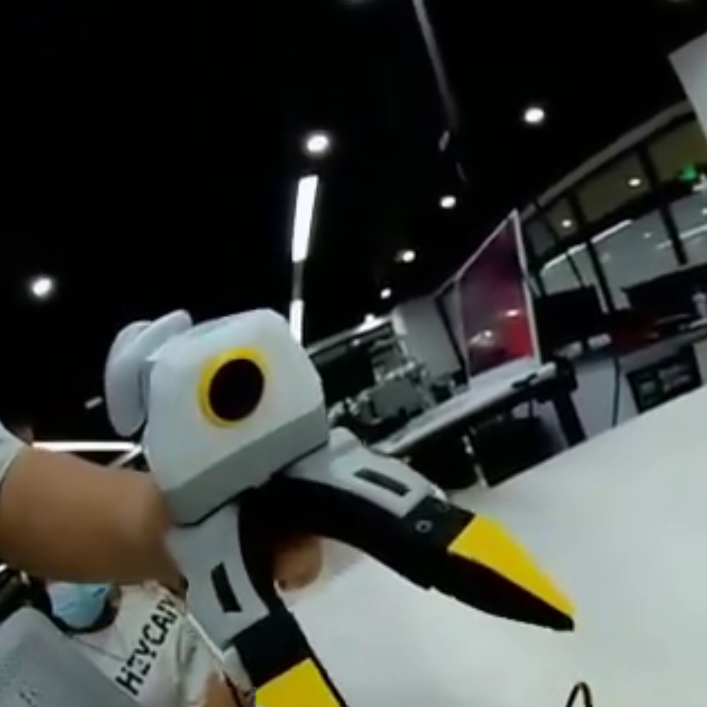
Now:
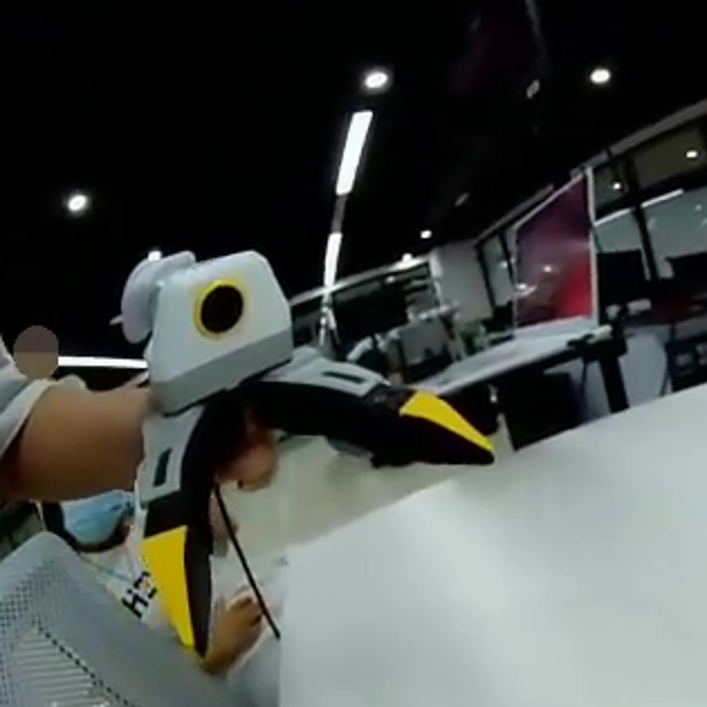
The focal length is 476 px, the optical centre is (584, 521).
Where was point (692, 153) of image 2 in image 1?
[634, 181]
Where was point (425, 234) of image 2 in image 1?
[385, 293]
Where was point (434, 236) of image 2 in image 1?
[394, 295]
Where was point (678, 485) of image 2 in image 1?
[625, 509]
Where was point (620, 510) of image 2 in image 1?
[567, 541]
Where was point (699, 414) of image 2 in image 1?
[650, 436]
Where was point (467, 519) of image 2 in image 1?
hidden
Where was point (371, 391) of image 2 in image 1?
moved
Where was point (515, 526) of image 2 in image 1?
hidden
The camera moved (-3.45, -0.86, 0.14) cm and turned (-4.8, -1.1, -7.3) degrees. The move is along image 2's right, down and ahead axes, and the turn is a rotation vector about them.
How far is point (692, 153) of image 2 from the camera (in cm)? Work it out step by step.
Match in image 1: (634, 181)
Lens distortion: too large to triangulate
Estimated depth ≈ 300.3 cm
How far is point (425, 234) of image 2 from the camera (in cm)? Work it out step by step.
Match in image 1: (385, 293)
Lens distortion: too large to triangulate
Estimated depth ≈ 440.6 cm
